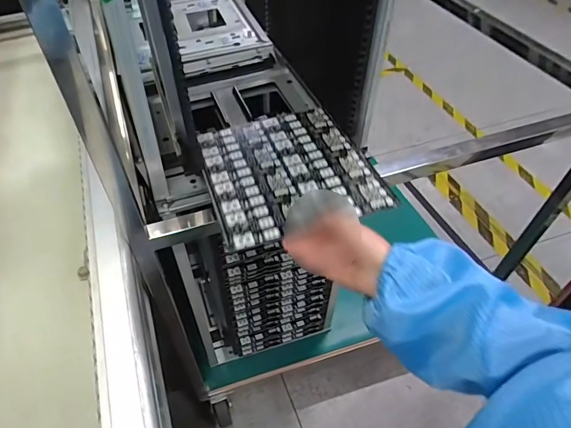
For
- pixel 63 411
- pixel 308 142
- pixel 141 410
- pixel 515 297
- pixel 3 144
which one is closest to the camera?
pixel 141 410

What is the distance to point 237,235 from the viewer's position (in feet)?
1.499

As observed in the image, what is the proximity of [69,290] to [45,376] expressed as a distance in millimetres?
124

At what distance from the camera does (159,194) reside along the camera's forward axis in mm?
545

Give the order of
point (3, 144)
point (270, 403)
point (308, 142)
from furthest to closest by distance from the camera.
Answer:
point (270, 403) → point (3, 144) → point (308, 142)

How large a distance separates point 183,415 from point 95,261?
2.672ft

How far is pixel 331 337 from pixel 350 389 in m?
0.223

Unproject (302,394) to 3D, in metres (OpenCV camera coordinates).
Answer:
(0.047, 0.539, 1.169)

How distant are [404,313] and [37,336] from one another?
0.481 m

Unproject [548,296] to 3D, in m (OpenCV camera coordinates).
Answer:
(0.945, 0.305, 1.558)

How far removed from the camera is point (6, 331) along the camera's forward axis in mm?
513

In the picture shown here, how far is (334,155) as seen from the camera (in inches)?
22.31

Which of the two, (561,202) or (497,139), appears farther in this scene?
(561,202)

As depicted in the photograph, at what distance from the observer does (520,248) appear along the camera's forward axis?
1.107 m

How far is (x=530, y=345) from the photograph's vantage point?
0.365 metres

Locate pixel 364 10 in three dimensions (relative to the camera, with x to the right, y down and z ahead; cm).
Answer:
(8.5, -22.6, 48.0)

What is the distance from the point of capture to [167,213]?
553 millimetres

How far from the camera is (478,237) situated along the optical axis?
170.6 centimetres

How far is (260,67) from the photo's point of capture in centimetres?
79.5

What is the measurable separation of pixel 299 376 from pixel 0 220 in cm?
90.8

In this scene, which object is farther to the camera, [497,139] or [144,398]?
[497,139]

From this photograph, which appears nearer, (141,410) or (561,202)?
(141,410)

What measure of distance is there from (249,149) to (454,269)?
31.2 cm
